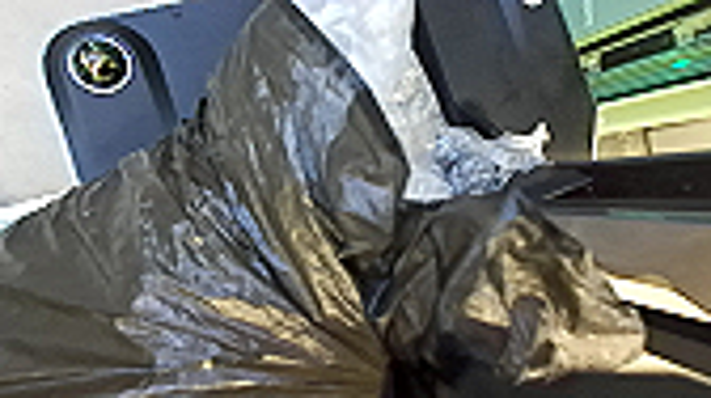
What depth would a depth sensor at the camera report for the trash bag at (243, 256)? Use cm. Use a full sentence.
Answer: As far as I can tell, the trash bag at (243, 256) is 12.8 cm from the camera.
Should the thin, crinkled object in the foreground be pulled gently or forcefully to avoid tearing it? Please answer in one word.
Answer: Gently
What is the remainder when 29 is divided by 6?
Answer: Five
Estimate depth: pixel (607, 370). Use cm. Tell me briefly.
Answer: In camera coordinates, pixel (607, 370) has a depth of 12.1 cm.
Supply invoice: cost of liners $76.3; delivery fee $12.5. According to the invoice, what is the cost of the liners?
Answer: $76.3
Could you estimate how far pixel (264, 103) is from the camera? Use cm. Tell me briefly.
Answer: Pixel (264, 103) sits 13.3 cm from the camera.
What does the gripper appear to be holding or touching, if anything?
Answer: A dark plastic bag
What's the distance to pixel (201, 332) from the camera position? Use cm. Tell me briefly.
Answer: The camera's distance to pixel (201, 332) comes out to 12.4 cm.
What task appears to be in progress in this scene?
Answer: Handling a bag, possibly for rubbish
